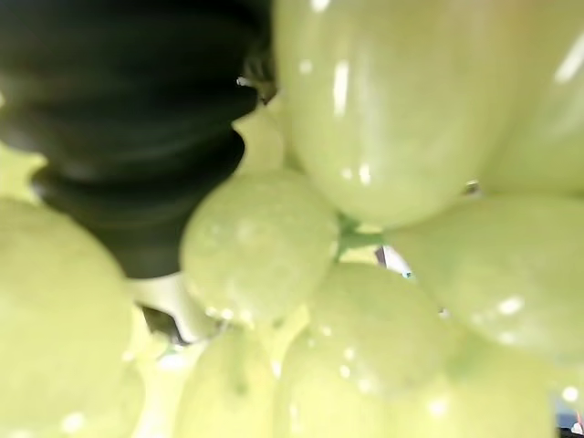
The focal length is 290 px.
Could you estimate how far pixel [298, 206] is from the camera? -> The range from the camera to pixel [298, 206] is 5.7cm.
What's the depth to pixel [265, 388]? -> The image puts pixel [265, 388] at a depth of 6.5cm.
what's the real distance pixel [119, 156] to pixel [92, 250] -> distance from pixel [119, 156] to pixel [92, 250] is roughly 2.1cm
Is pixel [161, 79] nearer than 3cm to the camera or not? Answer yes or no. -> No
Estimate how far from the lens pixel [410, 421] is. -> Pixel [410, 421] has a depth from the camera of 5.9cm.
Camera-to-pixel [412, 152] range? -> The camera's distance to pixel [412, 152] comes out to 4.9cm.
